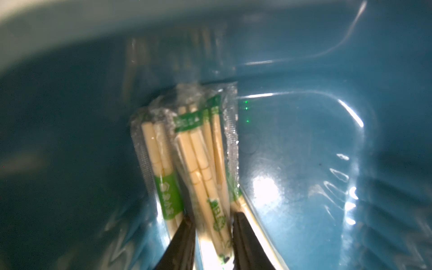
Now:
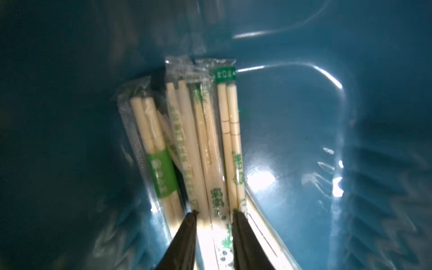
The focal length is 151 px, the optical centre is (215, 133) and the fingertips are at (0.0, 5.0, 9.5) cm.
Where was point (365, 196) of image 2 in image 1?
[379, 228]
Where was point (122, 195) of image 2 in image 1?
[132, 209]
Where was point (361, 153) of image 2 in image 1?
[376, 185]
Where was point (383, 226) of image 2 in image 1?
[393, 258]
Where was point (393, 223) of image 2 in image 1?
[404, 258]
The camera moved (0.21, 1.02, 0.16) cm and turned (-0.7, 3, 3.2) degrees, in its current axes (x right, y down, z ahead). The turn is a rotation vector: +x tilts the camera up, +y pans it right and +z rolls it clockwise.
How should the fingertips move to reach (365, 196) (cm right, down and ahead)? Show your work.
Match in image 1: (379, 228)
Lens distortion: small, but non-square pixels can throw off triangulation
Depth ≈ 9.3 cm
Right of the camera ≈ 9.2 cm
Down from the camera ≈ 3.6 cm
From the fingertips = (right, down, depth) − fingertips = (9.2, 3.6, 9.3) − (0.0, 5.0, 9.5) = (9.2, -1.4, -0.2) cm
Would the fingertips close on that exact spot? no
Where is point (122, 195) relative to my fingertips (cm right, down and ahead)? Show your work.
Match in image 1: (132, 209)
Lens distortion: small, but non-square pixels can throw off triangulation
Depth ≈ 8.6 cm
Right of the camera ≈ -5.3 cm
Down from the camera ≈ 3.3 cm
From the fingertips = (right, down, depth) − fingertips = (-5.3, 3.3, 8.6) − (0.0, 5.0, 9.5) = (-5.3, -1.7, -0.9) cm
Would the fingertips close on that exact spot? no
